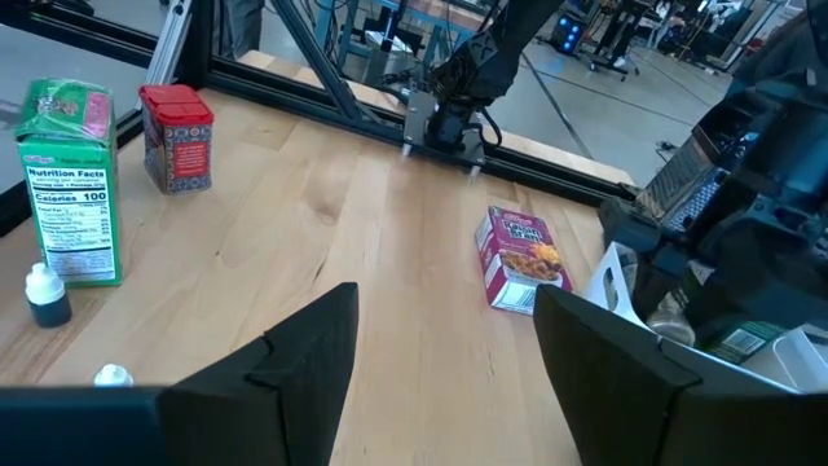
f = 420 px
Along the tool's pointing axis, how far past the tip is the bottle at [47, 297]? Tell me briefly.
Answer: The approach depth from the fingertips to the bottle at [47, 297] is about 13.2 centimeters.
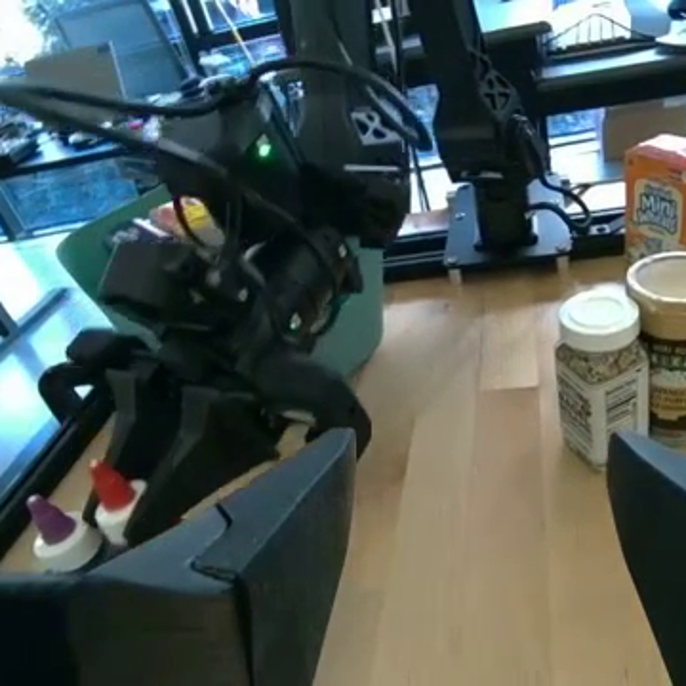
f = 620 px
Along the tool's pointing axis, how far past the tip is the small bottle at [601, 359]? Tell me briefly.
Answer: The approach depth from the fingertips to the small bottle at [601, 359] is about 22.7 centimeters.
